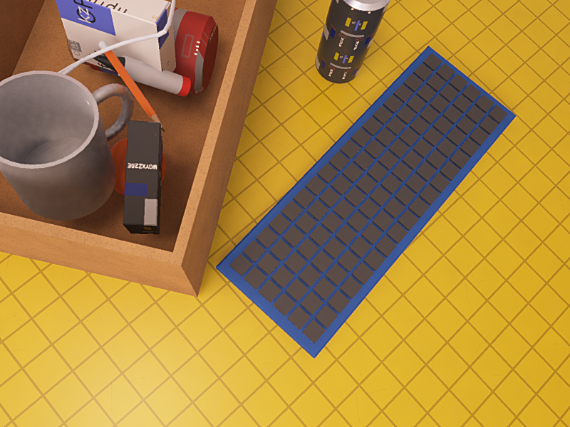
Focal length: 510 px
| estimated depth of the spot at pixel (333, 146) | 54.3 cm |
| deeper of the keyboard at (365, 201) and the pencil at (130, 82) | the keyboard |
| depth at the box at (118, 28) | 42.1 cm |
| sensor-to-marker at (150, 75) distance | 44.5 cm |
| camera proximity the spot at pixel (30, 146) vs the spot at pixel (464, 115) | the spot at pixel (30, 146) |
| camera-to-spot at pixel (105, 119) distance | 53.8 cm |
| the spot at pixel (127, 171) distance from viewpoint | 39.2 cm |
| distance from camera to the spot at pixel (119, 150) | 47.0 cm |
